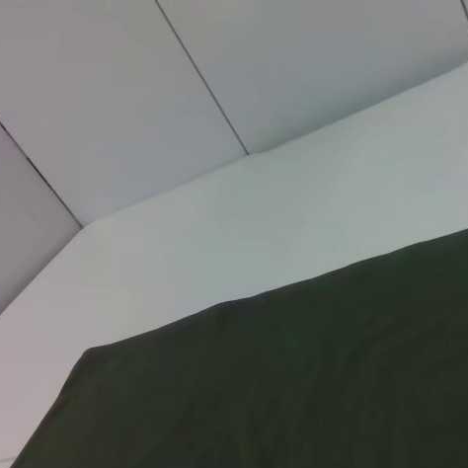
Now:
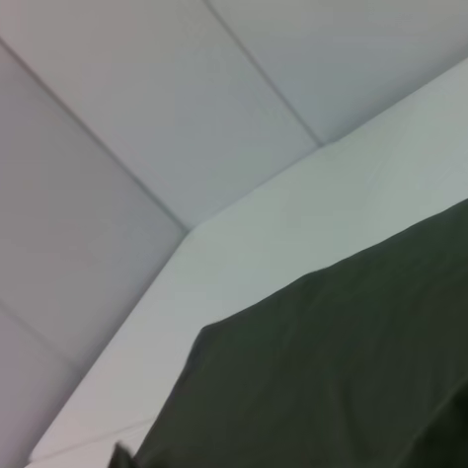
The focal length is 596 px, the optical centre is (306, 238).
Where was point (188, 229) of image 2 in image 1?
[83, 224]
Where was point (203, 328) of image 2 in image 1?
[87, 351]
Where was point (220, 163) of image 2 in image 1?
[131, 156]
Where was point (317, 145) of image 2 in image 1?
[245, 153]
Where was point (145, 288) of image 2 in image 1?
[22, 287]
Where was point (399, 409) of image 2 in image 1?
out of view
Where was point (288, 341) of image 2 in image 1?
[193, 385]
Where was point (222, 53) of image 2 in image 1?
[150, 35]
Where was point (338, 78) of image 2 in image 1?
[276, 84]
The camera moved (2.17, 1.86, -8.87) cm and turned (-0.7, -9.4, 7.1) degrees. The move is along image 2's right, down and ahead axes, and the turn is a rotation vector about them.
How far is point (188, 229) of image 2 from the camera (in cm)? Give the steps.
In image 1: (83, 224)
Lens distortion: small
Corrected for the turn = (83, 224) rotated by (0.7, 9.4, -7.1) degrees = (188, 238)
Parallax in y = 238 - 229 = 9 px, too small to triangulate
Depth ≈ 128.9 cm
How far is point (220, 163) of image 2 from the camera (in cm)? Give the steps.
In image 1: (131, 156)
Lens distortion: small
Corrected for the turn = (131, 156) rotated by (0.7, 9.4, -7.1) degrees = (224, 167)
Parallax in x = 224 - 220 = 4 px, too small to triangulate
Depth ≈ 115.5 cm
